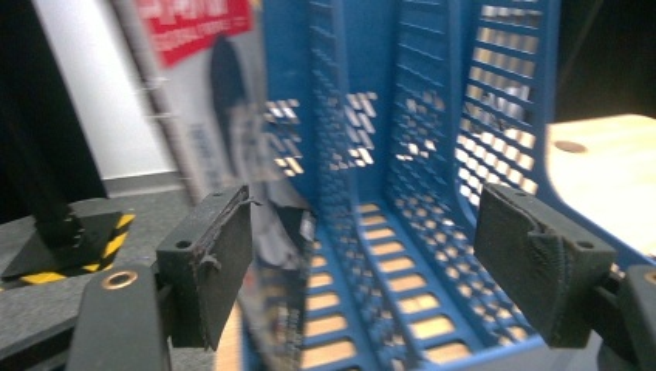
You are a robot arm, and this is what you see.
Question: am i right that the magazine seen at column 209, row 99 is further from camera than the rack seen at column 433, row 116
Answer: No

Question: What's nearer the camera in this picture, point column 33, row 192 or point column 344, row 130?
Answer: Point column 344, row 130

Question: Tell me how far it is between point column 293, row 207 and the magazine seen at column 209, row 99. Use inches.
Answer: 7.2in

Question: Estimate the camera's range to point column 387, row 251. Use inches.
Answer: 13.7in

